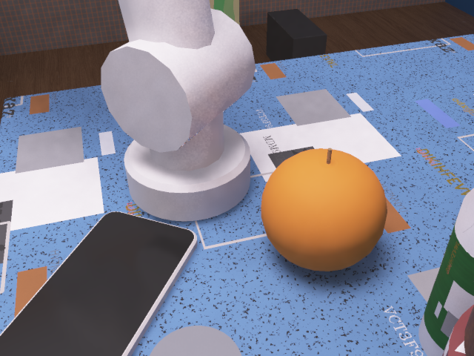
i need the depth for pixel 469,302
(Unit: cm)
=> Estimated at 24.2 cm.
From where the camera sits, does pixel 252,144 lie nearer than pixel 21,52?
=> Yes
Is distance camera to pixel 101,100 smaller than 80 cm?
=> Yes
